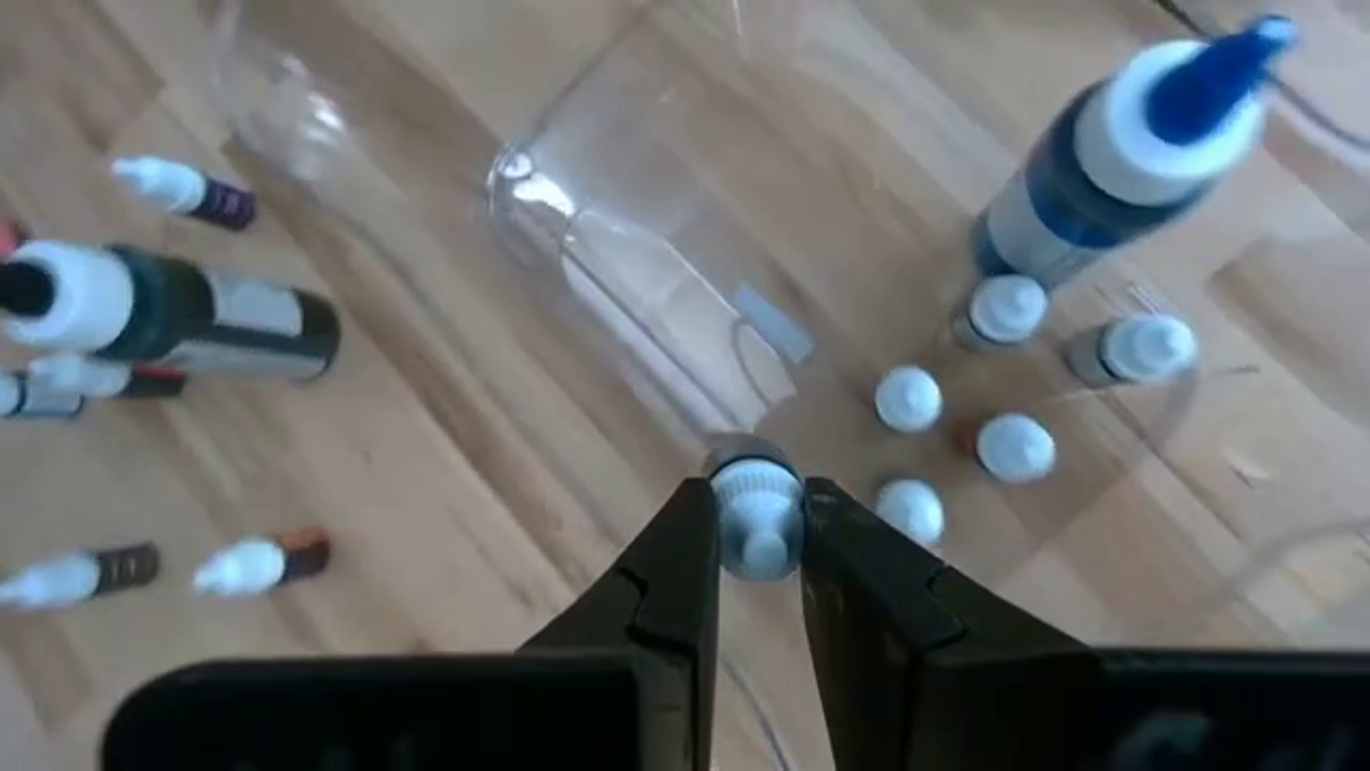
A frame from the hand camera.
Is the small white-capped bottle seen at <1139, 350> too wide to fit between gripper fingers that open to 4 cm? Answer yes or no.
no
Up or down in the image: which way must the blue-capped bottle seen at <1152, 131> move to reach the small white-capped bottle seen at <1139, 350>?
down
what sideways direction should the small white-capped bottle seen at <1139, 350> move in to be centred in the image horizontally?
left
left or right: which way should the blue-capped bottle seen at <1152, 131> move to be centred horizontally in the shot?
left
